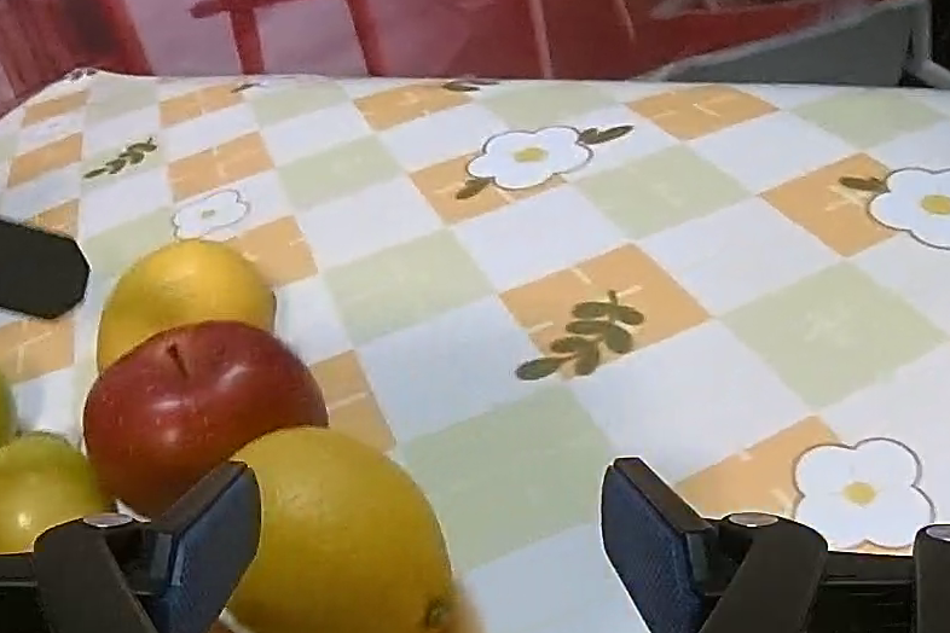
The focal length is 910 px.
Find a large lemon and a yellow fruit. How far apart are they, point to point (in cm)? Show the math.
Large lemon: pixel (339, 558), depth ~ 18.8 cm
Yellow fruit: pixel (187, 286), depth ~ 28.8 cm
Gap across the image ~ 8.2 cm
Depth gap = 28.8 - 18.8 = 10.0 cm
Straight-line distance = sqrt(gap across the image**2 + depth gap**2) = sqrt(8.2**2 + 10.0**2) = 12.9 cm
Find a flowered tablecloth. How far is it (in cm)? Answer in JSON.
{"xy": [834, 341], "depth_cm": 26.0}
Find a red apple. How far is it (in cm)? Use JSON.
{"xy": [200, 407], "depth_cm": 23.1}
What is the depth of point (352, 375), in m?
0.307
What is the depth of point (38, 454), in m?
0.244
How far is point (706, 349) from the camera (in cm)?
27.3
